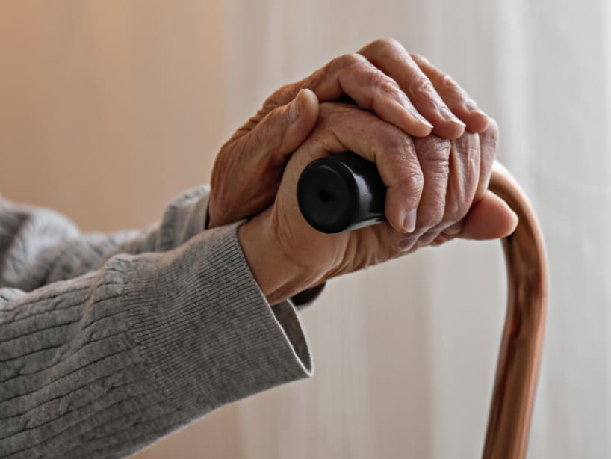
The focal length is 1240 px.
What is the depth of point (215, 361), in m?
0.708
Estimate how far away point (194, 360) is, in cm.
70.7
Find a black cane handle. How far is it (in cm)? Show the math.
Location: (341, 193)
Opposite edges: (296, 192), (385, 194)
Size in the image = √((385 - 296)² + (194 - 192)²) = 89 px
Actual size ≈ 4.2 cm
Distance = focal length · actual size / size in the image = 1240 · 4.2 / 89 = 58.5 cm
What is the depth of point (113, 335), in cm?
71.1
